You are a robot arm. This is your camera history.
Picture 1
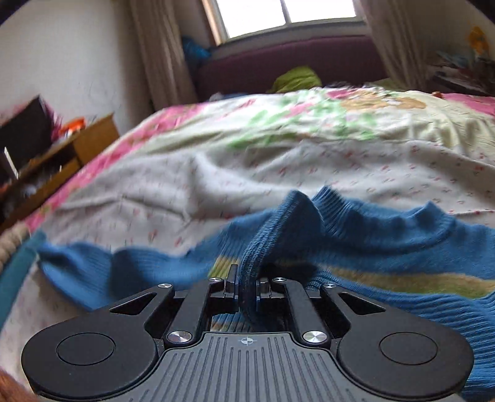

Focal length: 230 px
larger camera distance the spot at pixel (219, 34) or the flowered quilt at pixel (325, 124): The spot at pixel (219, 34)
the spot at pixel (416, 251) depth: 6.2 in
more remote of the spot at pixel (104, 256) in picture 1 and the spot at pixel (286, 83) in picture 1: The spot at pixel (286, 83) in picture 1
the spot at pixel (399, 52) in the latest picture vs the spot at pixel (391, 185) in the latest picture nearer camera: The spot at pixel (391, 185) in the latest picture
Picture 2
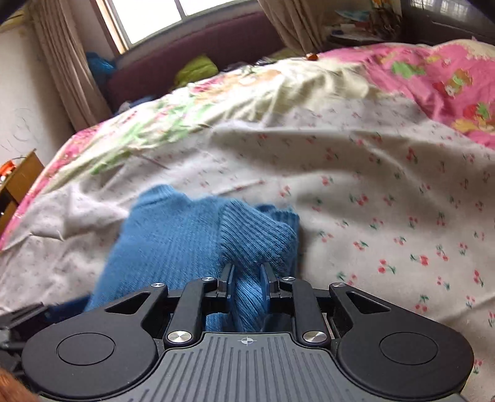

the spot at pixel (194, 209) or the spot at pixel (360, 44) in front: The spot at pixel (194, 209)
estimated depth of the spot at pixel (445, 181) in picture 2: 7.1 in
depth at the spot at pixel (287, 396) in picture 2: 1.4 in
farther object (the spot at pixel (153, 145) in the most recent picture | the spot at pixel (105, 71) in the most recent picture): The spot at pixel (105, 71) in the most recent picture
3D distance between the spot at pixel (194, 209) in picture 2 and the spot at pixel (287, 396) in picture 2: 7.9 in
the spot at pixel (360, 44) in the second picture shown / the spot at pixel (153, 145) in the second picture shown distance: 44.0 in
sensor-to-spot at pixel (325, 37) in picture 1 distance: 55.9 in
